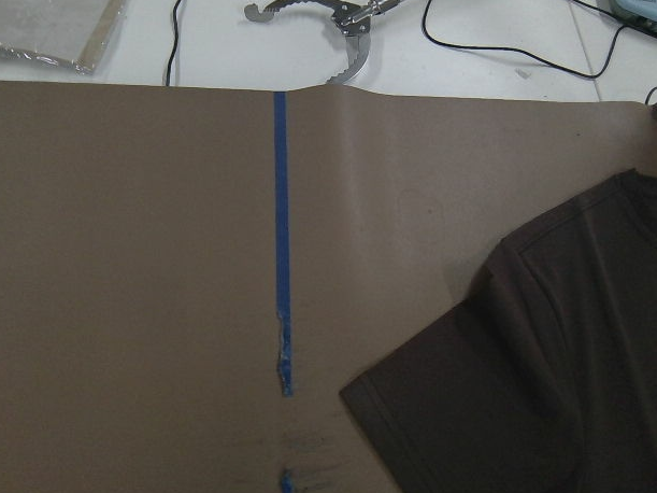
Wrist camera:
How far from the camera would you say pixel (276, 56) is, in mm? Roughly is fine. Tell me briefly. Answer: The photo places pixel (276, 56) at a depth of 581 mm.
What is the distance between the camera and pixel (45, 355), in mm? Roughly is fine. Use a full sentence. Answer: From the look of it, pixel (45, 355) is 332 mm from the camera.
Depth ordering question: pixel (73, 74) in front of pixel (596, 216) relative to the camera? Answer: no
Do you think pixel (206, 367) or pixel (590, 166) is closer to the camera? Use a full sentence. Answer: Weighing pixel (206, 367) against pixel (590, 166) for camera distance, the nearer is pixel (206, 367).
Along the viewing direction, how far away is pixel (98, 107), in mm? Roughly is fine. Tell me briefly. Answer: Pixel (98, 107) sits 408 mm from the camera.
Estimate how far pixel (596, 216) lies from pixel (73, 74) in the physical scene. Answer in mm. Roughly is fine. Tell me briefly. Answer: Pixel (73, 74) and pixel (596, 216) are 537 mm apart.
